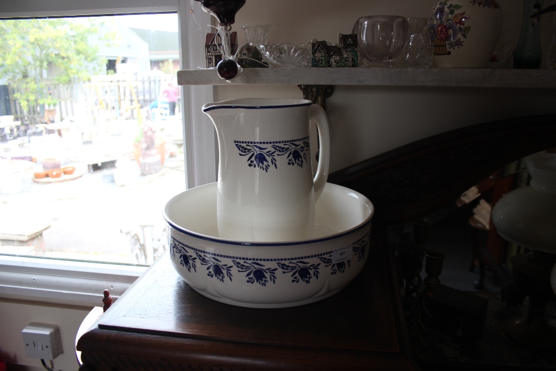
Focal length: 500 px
- What would the clear glass vase at <418, 44> measure tip to tip? Use a full sentence.
- Taking its longest dimension, the clear glass vase at <418, 44> measures about 102 mm.
- In the real world, how wide is the patterned ceramic jug at <268, 167>? Use a full sentence.
- Side to side, the width of the patterned ceramic jug at <268, 167> is about 244 mm.
- I'm curious how long the miniature house ornament at <335, 52> is. Use a full sentence.
- The estimated length of the miniature house ornament at <335, 52> is 92 mm.
- The clear glass vase at <418, 44> width? Use a full sentence.
- The real width of the clear glass vase at <418, 44> is roughly 52 mm.
- Does the glass tumbler at <381, 37> fit in 60 mm of space side to side?
- no
- distance from the glass tumbler at <381, 37> to the cut glass bowl at <286, 54>? Use a full sentence.
- The 3D distance between the glass tumbler at <381, 37> and the cut glass bowl at <286, 54> comes to 206 mm.
